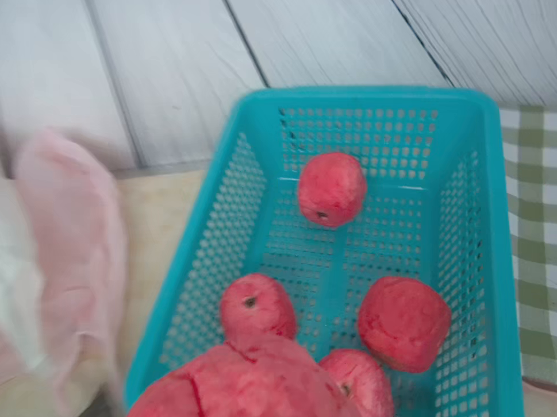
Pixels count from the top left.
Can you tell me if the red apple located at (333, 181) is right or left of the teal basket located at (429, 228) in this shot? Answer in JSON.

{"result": "left"}

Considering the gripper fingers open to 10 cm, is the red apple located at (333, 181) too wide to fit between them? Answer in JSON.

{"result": false}

